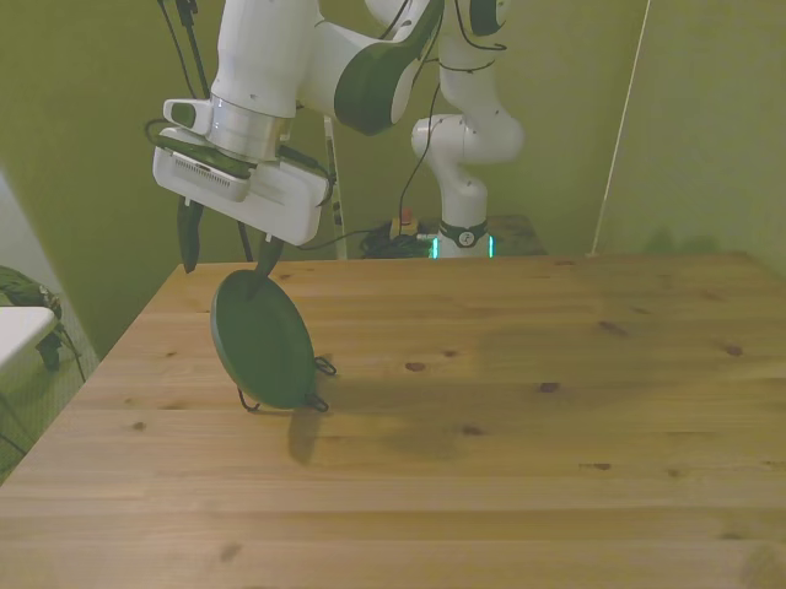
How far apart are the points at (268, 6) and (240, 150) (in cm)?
13.2
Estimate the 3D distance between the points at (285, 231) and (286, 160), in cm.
7.6
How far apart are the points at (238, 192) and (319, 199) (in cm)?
9.1
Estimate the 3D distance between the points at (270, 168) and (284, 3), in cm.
15.3
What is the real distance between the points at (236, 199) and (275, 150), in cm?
7.4
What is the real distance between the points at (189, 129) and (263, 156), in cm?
8.3
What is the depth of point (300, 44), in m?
0.458
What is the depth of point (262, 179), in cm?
51.4
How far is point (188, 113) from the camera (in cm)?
49.1
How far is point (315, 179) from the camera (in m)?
0.509
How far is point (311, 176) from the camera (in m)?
0.509
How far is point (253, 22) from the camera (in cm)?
43.2
